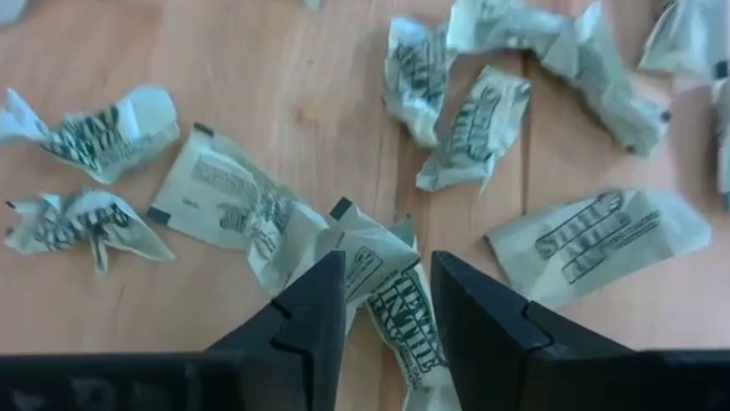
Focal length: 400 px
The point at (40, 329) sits 0.113 metres from the camera.
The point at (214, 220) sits 0.123 metres from the camera.
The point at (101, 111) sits 0.122 metres from the camera.
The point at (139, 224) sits 0.116 metres from the camera.
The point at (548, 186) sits 0.140 metres from the camera.
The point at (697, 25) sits 0.151 metres from the camera.
